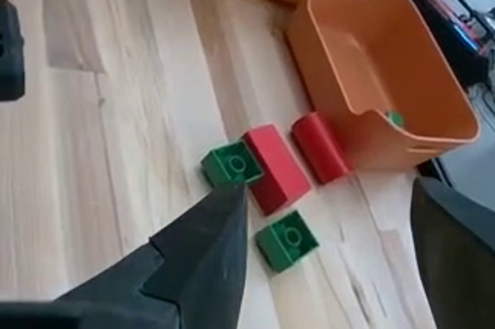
1. From the camera's view, to reach the small green block located at (287,239), which way must the small orange plastic bin located at (371,61) travel horizontally?
Left.
2. The small green block located at (287,239) is fixed in place. Closer to the camera or farther from it: which way does the small orange plastic bin located at (371,61) have to go to reach it?
Closer.
3. Is the small green block located at (287,239) over 7.1 cm wide?
No.
4. In the displayed image, does the small orange plastic bin located at (371,61) lie down or up relative to the small green block located at (287,239)?
Up.
